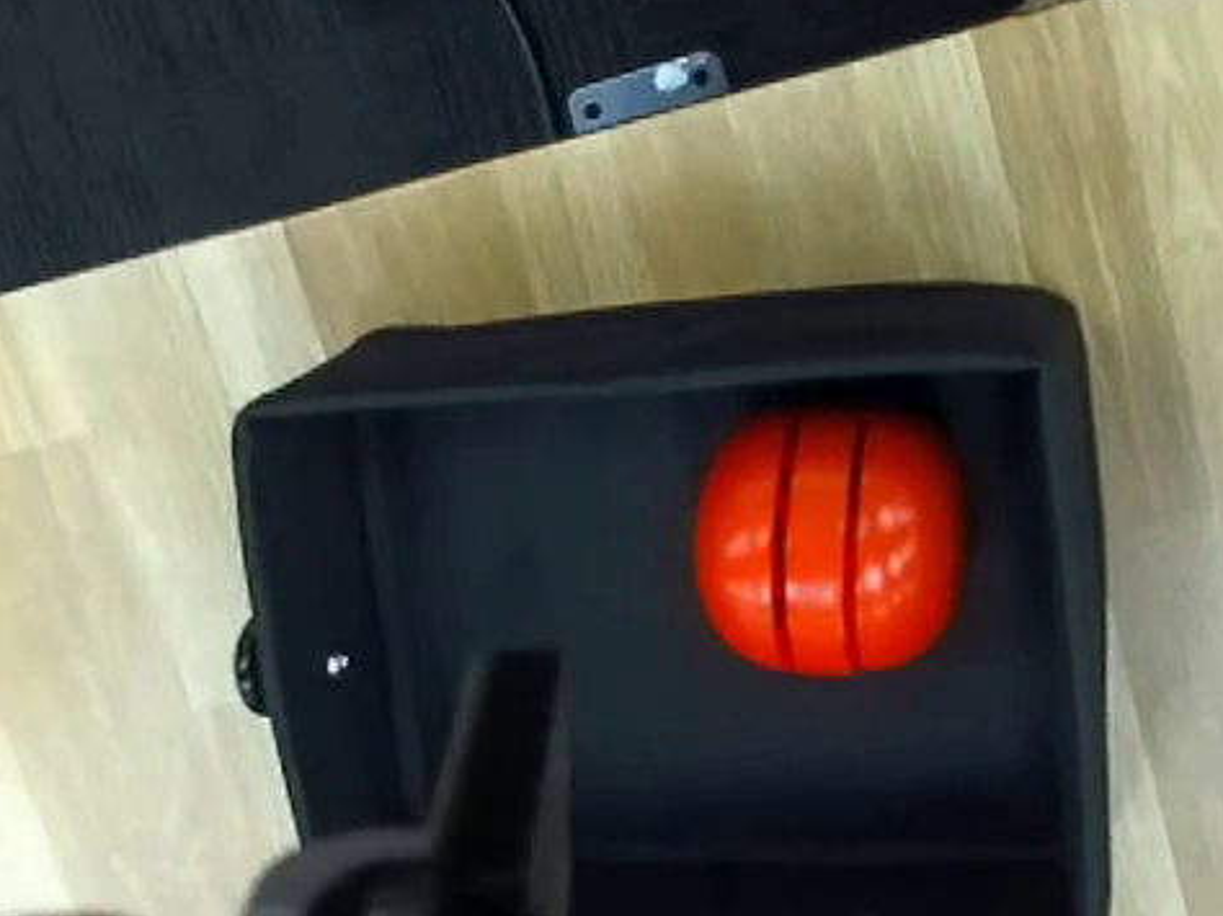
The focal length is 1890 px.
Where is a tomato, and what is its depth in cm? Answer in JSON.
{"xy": [829, 545], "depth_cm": 36.7}
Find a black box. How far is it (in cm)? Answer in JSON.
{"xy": [672, 739], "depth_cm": 44.1}
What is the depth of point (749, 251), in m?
0.417
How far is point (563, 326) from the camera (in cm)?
40.6
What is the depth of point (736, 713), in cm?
43.5
